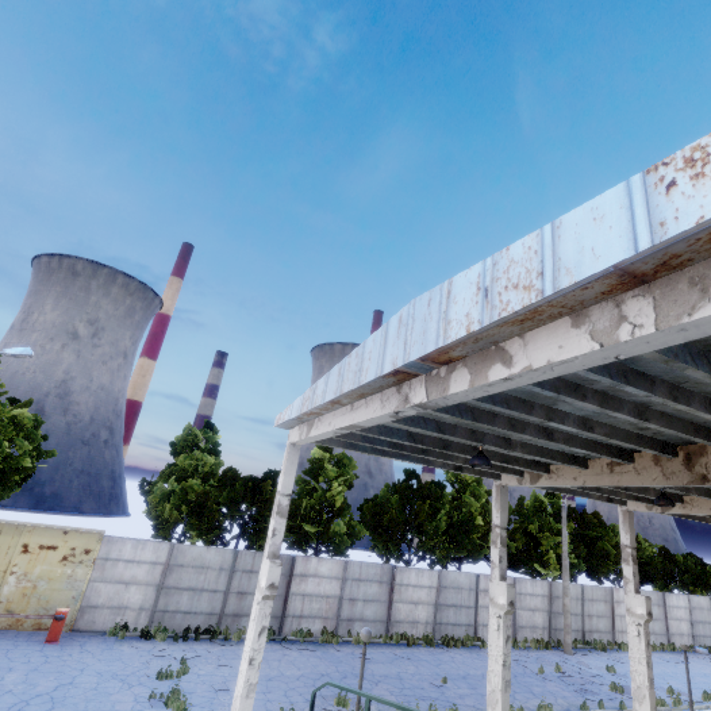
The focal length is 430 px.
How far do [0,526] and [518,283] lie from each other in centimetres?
2374

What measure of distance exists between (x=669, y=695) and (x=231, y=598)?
72.4 feet

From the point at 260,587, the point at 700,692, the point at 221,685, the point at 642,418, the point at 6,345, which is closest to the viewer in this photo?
the point at 642,418

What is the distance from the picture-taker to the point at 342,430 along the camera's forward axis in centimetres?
863

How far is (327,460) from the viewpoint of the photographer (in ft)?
97.2

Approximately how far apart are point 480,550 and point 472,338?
32.0 meters

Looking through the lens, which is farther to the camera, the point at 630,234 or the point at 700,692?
the point at 700,692

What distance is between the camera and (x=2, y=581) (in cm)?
1885

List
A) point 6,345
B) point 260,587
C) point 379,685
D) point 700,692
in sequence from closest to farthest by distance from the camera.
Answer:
1. point 260,587
2. point 379,685
3. point 700,692
4. point 6,345

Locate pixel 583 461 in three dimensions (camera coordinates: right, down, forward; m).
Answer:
(5.91, 2.73, 11.00)

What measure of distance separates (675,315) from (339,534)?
27.2 meters

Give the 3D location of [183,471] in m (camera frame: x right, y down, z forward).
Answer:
(-11.53, 7.75, 30.15)

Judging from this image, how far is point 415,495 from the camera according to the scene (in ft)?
89.1

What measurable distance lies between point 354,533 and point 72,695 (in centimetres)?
1622

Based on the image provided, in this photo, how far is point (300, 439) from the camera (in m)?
10.7

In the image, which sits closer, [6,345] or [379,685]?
[379,685]

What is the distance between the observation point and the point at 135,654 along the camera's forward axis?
17.7 meters

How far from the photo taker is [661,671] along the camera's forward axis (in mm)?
25614

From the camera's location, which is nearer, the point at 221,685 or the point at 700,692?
the point at 221,685

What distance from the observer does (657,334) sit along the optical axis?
303 centimetres

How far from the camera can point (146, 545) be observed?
21068 mm

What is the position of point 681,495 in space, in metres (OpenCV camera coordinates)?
(10.96, 4.67, 14.14)

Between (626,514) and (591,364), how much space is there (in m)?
15.6
